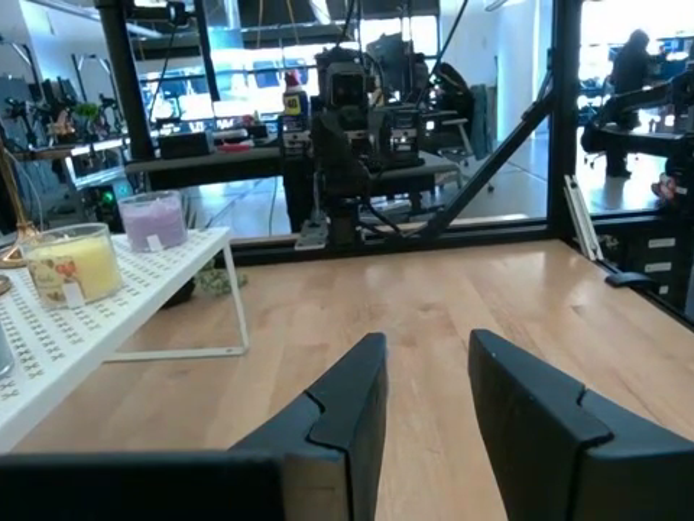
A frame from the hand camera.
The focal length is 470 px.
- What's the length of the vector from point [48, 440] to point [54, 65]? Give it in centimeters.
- 507.4 cm.
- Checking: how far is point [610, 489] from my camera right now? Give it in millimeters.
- 50 mm.
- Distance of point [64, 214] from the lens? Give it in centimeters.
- 421.5 cm.
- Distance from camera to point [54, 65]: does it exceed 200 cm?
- Yes.
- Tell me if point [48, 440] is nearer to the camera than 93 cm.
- Yes.
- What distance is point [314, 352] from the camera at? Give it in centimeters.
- 50.1 cm.
